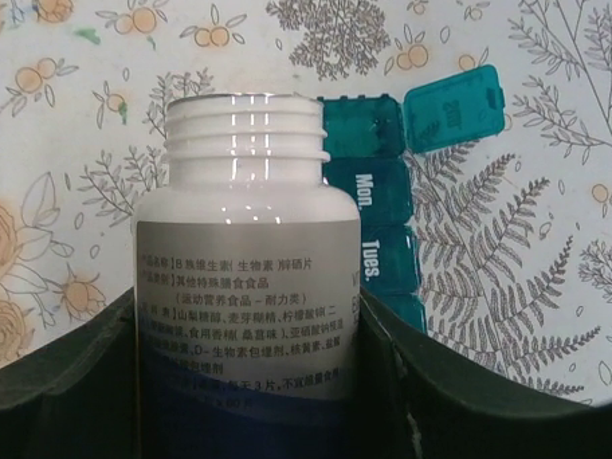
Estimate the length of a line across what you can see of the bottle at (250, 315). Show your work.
Physical size ≈ 4.5 cm
Edge pixels: (137, 315), (357, 315)
Size in the image = 357 - 137 = 220 px
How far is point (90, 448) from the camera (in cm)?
8.7
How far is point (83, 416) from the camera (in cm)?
8.4
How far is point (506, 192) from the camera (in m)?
0.246
